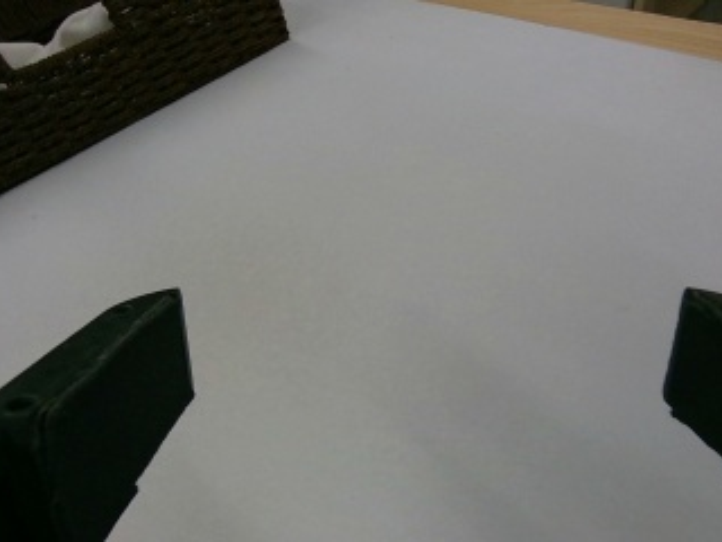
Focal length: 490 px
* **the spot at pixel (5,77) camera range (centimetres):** 35.8
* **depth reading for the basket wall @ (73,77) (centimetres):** 38.3
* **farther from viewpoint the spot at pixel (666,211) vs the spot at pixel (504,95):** spot at pixel (504,95)
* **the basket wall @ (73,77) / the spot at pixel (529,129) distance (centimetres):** 34.1
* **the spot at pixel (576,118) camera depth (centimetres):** 30.8
